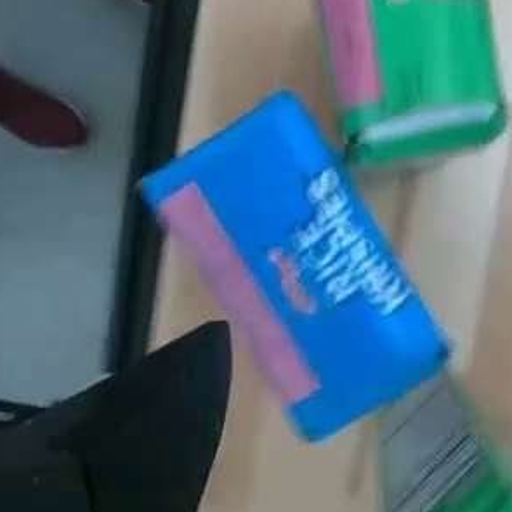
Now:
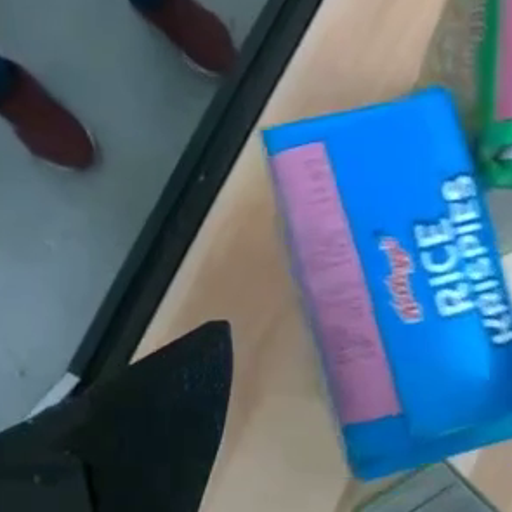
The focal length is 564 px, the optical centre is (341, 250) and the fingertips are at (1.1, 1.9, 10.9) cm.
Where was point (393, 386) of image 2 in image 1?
[310, 369]
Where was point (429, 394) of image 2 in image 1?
[342, 369]
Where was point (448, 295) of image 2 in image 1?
[338, 282]
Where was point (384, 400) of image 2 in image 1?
[306, 382]
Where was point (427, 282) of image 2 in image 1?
[314, 278]
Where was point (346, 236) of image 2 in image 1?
[238, 260]
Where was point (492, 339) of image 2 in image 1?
[381, 312]
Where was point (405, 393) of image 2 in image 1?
[321, 373]
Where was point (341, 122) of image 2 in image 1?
[206, 156]
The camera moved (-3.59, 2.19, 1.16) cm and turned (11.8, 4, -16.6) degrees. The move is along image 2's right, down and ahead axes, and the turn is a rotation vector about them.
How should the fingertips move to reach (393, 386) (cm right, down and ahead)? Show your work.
Same point in image 1: (310, 369)
Lens distortion: small
With the camera's turn undone = (310, 369) rotated by (-11.8, -4, 16.6) degrees = (214, 476)
Parallax in x = 214 − 393 = -179 px
Pixels from centre = 214 − 341 = -127 px
Depth = (focal length × move right − pixels from centre × move ahead) ÷ parallax = (564 × (-3.59) − (-127) × 1.16) ÷ (-179) = (-2024.76 − (-147.32)) ÷ (-179) = -1877.44 ÷ (-179) = 10.5 cm
Right of the camera = (x − centre x) × depth ÷ focal length = (393 − 341) × 10.5 ÷ 564 = 1.0 cm
Down from the camera = (y − centre y) × depth ÷ focal length = (386 − 250) × 10.5 ÷ 564 = 2.5 cm
From the fingertips = (right, down, depth) − fingertips = (1.0, 2.5, 10.5) − (1.1, 1.9, 10.9) = (-0.1, 0.6, -0.4) cm
Between the fingers? yes
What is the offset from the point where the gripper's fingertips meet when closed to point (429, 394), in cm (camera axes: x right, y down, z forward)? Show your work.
Same point in image 1: (342, 369)
Lens distortion: small
With the camera's turn undone = (342, 369) rotated by (-11.8, -4, 16.6) degrees = (248, 486)
Parallax in x = 248 − 429 = -181 px
Pixels from centre = 248 − 341 = -93 px
Depth = (focal length × move right − pixels from centre × move ahead) ÷ parallax = (564 × (-3.59) − (-93) × 1.16) ÷ (-181) = (-2024.76 − (-107.88)) ÷ (-181) = -1916.88 ÷ (-181) = 10.6 cm
Right of the camera = (x − centre x) × depth ÷ focal length = (429 − 341) × 10.6 ÷ 564 = 1.7 cm
Down from the camera = (y − centre y) × depth ÷ focal length = (394 − 250) × 10.6 ÷ 564 = 2.7 cm
From the fingertips = (right, down, depth) − fingertips = (1.7, 2.7, 10.6) − (1.1, 1.9, 10.9) = (0.6, 0.8, -0.3) cm
Between the fingers? yes
